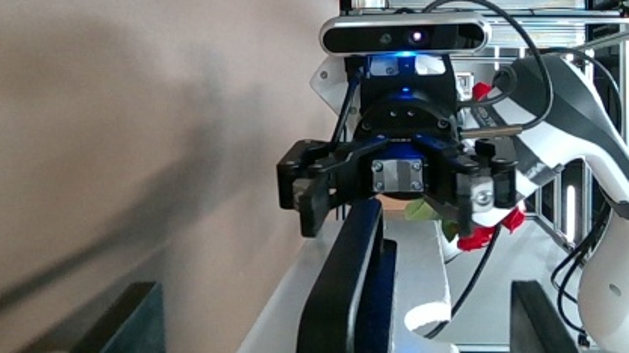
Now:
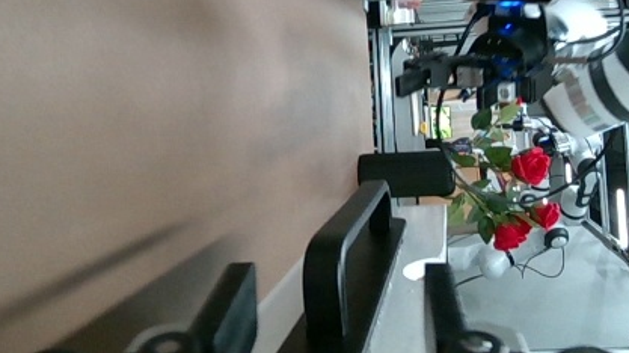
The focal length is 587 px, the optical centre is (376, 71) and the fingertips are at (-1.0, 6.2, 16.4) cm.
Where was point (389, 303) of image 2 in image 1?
out of view
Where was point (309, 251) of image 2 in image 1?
[306, 318]
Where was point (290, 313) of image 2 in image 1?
out of view
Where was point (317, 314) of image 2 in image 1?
out of view
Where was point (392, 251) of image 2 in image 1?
[388, 290]
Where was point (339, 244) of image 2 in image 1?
[345, 311]
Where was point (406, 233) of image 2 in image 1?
[399, 261]
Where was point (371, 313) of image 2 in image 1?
out of view
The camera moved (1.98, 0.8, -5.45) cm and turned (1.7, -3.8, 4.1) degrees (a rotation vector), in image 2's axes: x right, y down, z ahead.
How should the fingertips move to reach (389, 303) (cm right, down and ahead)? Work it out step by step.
Match in image 1: out of view, so can't triangulate
Depth by eye ≈ 22.2 cm
Right of the camera = (x − centre x) × depth / focal length = (389 − 376) × 22.2 / 587 = 0.5 cm
Down from the camera = (y − centre y) × depth / focal length = (303 − 71) × 22.2 / 587 = 8.8 cm
From the fingertips = (right, down, depth) − fingertips = (0.5, 8.8, 22.2) − (-1.0, 6.2, 16.4) = (1.5, 2.6, 5.8) cm
Would closing now pinch that exact spot? no
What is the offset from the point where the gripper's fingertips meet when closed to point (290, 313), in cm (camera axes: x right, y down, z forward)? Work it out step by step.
Match in image 1: out of view, so can't triangulate
Depth by eye ≈ 22.7 cm
Right of the camera = (x − centre x) × depth / focal length = (290 − 376) × 22.7 / 587 = -3.3 cm
Down from the camera = (y − centre y) × depth / focal length = (313 − 71) × 22.7 / 587 = 9.4 cm
From the fingertips = (right, down, depth) − fingertips = (-3.3, 9.4, 22.7) − (-1.0, 6.2, 16.4) = (-2.3, 3.2, 6.3) cm
Would closing now pinch that exact spot? no
